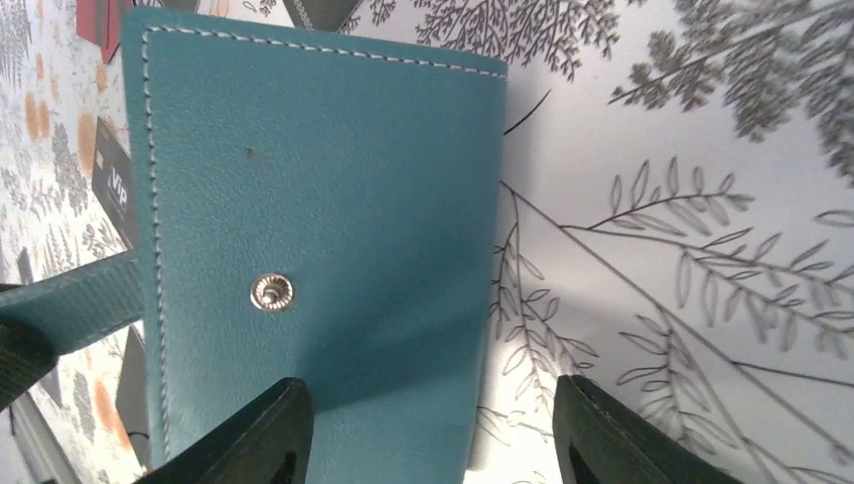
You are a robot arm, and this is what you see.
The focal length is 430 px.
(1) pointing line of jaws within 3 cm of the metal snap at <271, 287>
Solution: nope
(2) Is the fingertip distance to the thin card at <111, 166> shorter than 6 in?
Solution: nope
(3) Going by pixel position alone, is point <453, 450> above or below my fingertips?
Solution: below
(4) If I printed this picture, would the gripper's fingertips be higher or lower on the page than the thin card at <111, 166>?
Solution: lower
